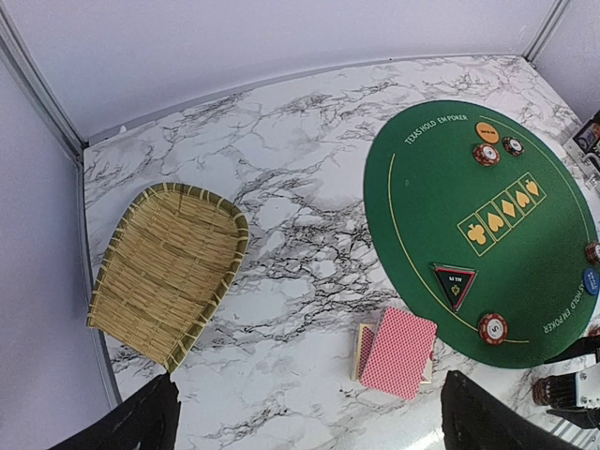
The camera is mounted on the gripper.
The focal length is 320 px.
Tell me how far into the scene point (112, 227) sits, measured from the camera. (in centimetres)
approx. 38.3 centimetres
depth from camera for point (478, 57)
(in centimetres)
approx. 63.6 centimetres
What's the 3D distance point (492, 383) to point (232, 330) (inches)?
approx. 13.2 inches
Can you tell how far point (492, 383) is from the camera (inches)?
approx. 12.8 inches
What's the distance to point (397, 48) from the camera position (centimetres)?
approx. 57.1 centimetres
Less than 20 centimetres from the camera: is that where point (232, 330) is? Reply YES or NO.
NO
